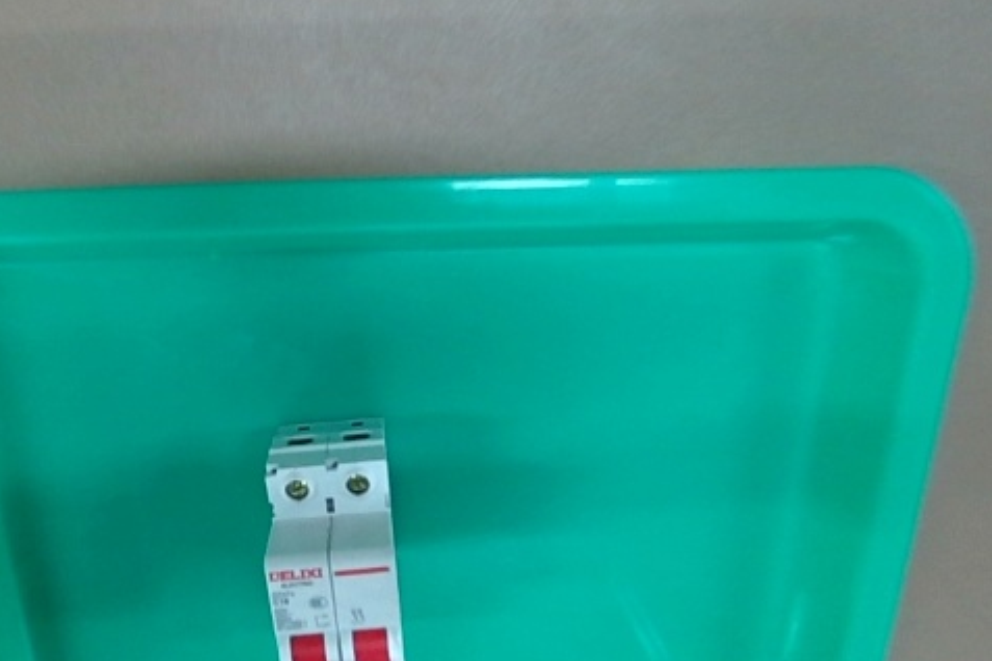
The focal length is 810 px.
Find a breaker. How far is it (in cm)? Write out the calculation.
Pixel: (331, 568)
Endpoints: (265, 568), (393, 557)
Size in the image = √((393 − 265)² + (568 − 557)²) = 128 px
True size ≈ 3.5 cm
Distance = focal length × true size / size in the image = 810 × 3.5 / 128 = 22.1 cm
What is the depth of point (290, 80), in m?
0.233
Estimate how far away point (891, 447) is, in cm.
24.0
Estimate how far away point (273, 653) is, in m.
0.303
